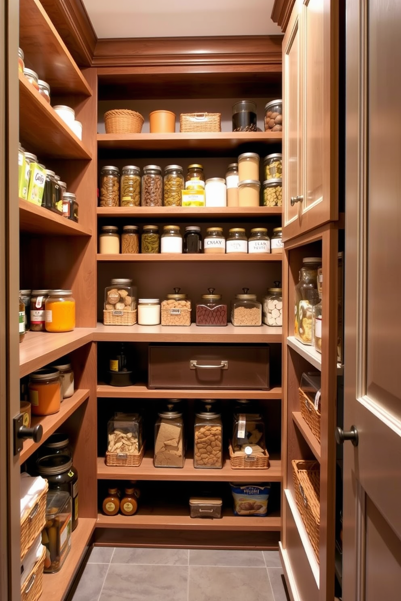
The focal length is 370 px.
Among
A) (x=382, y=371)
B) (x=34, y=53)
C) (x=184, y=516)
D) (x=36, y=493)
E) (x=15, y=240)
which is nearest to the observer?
(x=382, y=371)

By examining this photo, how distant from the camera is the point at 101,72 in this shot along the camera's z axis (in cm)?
176

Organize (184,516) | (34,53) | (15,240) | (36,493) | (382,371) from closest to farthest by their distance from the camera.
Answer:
(382,371)
(15,240)
(36,493)
(34,53)
(184,516)

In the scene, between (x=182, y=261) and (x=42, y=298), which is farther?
(x=182, y=261)

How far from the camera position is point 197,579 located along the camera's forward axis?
5.08ft

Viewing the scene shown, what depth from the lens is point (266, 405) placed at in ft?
6.70

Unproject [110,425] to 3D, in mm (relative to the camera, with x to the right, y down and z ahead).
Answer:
(-424, 594, 1773)

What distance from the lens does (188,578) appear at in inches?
61.3

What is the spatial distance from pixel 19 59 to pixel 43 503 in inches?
55.5

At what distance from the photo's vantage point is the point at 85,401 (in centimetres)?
172

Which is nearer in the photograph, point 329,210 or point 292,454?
point 329,210

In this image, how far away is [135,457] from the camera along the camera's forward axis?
5.67ft

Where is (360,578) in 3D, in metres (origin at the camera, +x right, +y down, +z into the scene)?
(0.30, 0.53, 0.71)

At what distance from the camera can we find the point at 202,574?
1577mm

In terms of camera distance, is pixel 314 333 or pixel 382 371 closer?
pixel 382 371

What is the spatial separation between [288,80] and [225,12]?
0.43 metres

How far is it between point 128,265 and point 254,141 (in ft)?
2.99

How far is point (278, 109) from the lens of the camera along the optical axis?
1738mm

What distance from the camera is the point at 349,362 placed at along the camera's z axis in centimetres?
78

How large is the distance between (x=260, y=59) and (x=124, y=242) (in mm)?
1058

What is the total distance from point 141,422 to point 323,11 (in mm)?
1714

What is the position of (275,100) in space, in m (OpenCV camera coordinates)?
(0.35, -0.93, 1.74)

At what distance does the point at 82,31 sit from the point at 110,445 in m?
1.83
